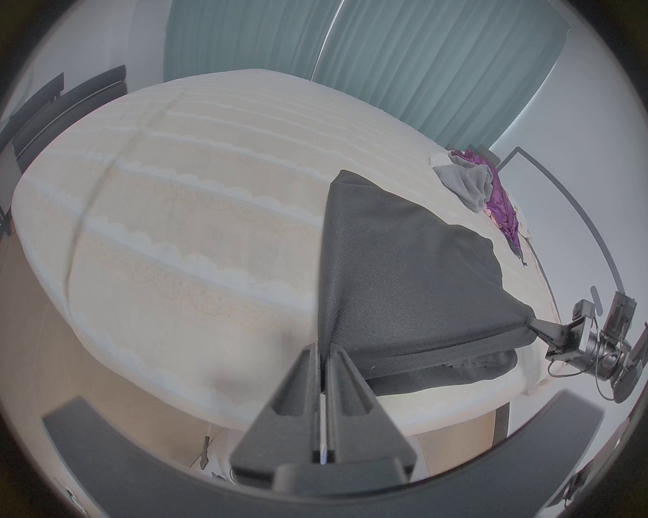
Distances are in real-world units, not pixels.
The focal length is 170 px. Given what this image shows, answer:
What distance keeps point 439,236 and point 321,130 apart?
0.281m

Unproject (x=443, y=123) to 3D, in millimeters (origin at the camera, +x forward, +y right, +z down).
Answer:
(1101, 1050, -1194)

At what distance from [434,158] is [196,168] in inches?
23.52

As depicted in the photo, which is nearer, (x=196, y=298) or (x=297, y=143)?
(x=196, y=298)

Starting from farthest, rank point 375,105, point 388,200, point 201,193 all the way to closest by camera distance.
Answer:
point 375,105
point 388,200
point 201,193

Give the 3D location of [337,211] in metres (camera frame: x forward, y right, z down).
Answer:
(0.160, 0.013, -0.045)

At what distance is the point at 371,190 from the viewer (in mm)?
191

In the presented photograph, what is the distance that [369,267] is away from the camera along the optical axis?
0.445 ft

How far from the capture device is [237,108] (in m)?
0.248

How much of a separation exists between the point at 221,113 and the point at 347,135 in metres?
0.244

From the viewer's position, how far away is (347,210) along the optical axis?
0.163 m

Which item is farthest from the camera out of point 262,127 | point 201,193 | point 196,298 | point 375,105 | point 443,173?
point 375,105

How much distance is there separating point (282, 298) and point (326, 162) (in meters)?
0.196

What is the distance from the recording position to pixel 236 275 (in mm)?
110

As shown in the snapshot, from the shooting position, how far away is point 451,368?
119mm

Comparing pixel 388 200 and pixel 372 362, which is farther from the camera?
pixel 388 200

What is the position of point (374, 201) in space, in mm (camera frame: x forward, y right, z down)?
(182, 56, -63)

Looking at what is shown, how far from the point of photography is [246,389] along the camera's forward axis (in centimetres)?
8.1

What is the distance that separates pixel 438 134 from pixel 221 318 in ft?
6.405

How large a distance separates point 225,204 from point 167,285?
8.0 centimetres

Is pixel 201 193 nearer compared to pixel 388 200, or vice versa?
pixel 201 193

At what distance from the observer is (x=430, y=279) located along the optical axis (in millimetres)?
150

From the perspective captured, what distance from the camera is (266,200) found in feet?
0.501
